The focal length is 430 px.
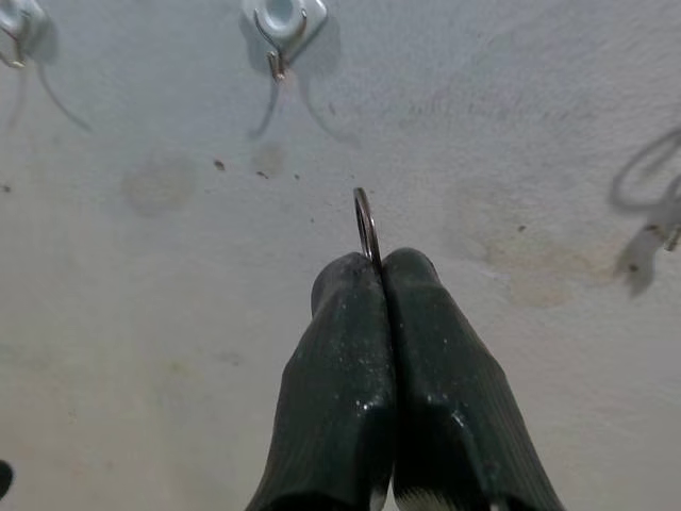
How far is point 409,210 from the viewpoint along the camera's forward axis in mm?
286

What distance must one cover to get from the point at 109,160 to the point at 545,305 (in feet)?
1.139

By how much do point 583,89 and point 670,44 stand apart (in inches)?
1.55

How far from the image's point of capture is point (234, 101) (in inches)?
11.63

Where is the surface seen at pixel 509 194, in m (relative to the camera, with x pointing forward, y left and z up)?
(0.262, -0.104, 0.033)

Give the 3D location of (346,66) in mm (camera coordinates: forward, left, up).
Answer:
(263, -5, 112)

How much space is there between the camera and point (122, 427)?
0.497 metres

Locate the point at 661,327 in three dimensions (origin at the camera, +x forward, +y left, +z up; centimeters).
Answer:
(26.2, -19.9, -4.8)

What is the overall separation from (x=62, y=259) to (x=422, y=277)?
1.432 ft

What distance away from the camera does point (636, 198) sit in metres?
0.239

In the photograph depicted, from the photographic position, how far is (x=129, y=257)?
38.6cm

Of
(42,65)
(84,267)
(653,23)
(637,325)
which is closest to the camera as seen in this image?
(653,23)

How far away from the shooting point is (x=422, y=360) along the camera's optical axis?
0.062m

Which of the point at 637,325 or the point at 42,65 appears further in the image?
the point at 42,65

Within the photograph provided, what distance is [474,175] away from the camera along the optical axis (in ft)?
0.866

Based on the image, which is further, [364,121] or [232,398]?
[232,398]

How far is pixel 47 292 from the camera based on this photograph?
0.443 meters

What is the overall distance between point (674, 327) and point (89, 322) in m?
0.493

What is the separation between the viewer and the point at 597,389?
29.2cm

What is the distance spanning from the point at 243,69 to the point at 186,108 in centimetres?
5.5

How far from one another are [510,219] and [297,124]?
151mm

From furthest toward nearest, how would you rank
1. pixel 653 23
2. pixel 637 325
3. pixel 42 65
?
pixel 42 65, pixel 637 325, pixel 653 23

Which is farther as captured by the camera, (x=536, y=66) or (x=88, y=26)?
(x=88, y=26)
